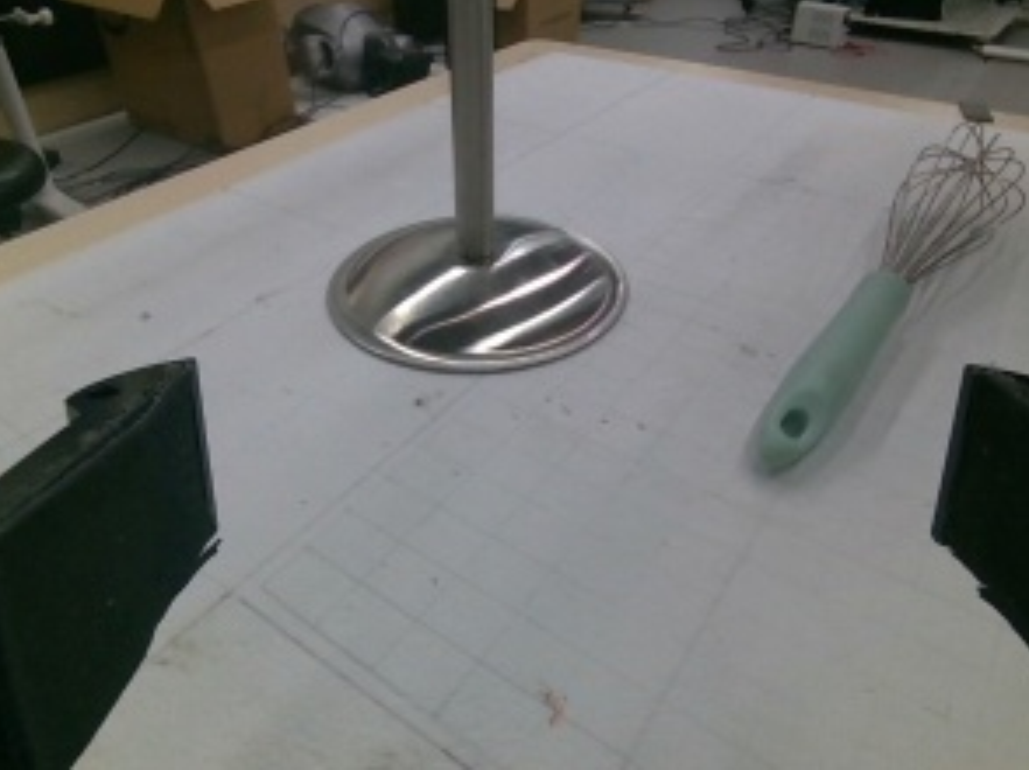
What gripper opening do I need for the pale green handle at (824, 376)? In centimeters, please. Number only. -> 2.3
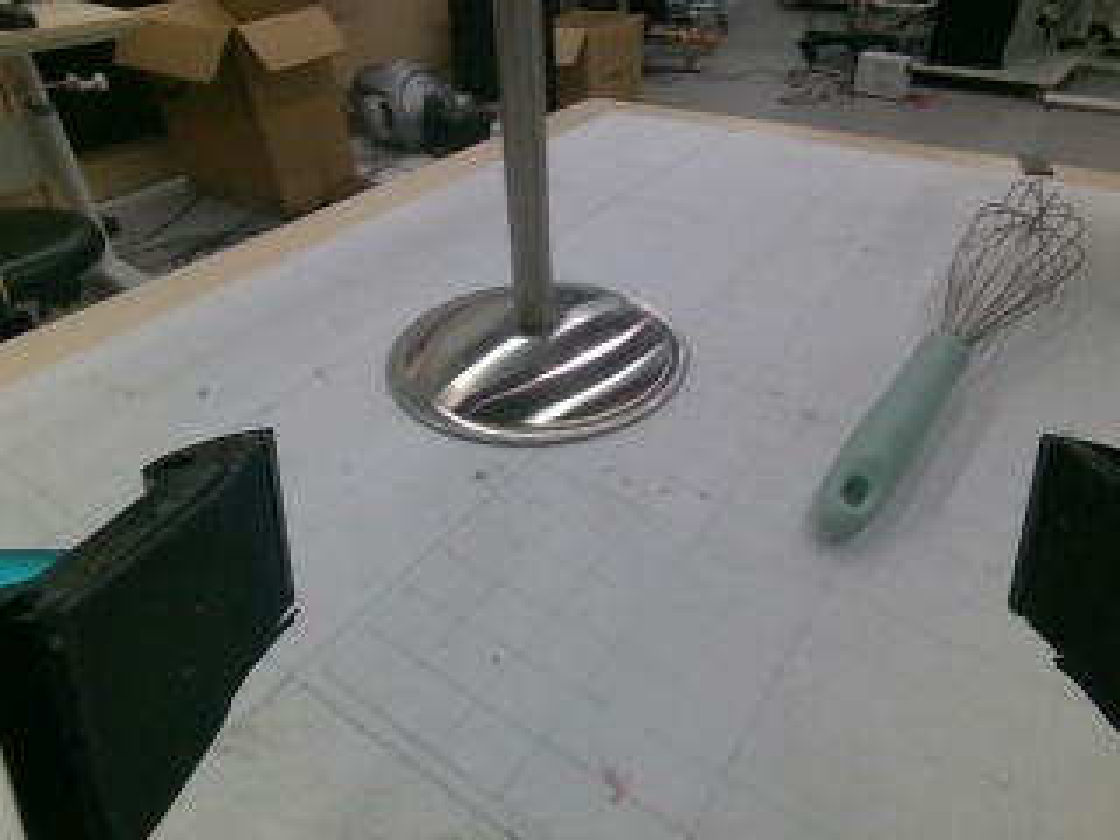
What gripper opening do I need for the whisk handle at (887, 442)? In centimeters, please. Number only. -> 2.2
